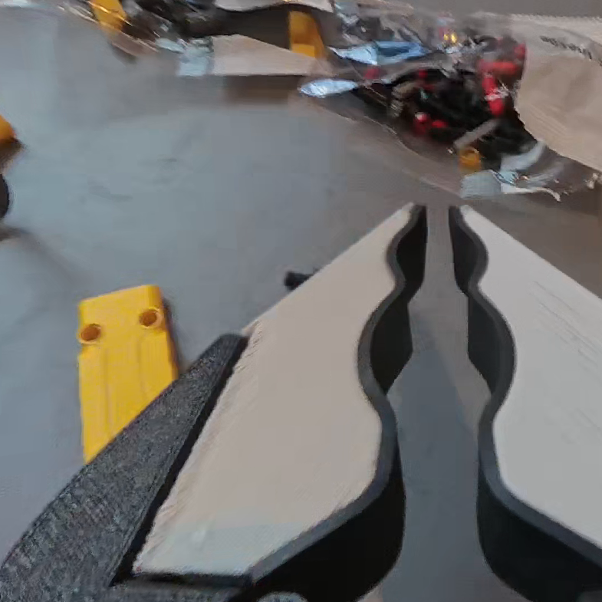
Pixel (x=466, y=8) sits 10.8 inches from the camera.
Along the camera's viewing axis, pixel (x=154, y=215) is 9.1 inches out.
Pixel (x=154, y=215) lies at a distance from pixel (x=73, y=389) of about 2.5 inches.
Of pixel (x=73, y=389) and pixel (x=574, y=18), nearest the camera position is pixel (x=73, y=389).
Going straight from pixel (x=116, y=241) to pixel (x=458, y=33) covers 6.3 inches.
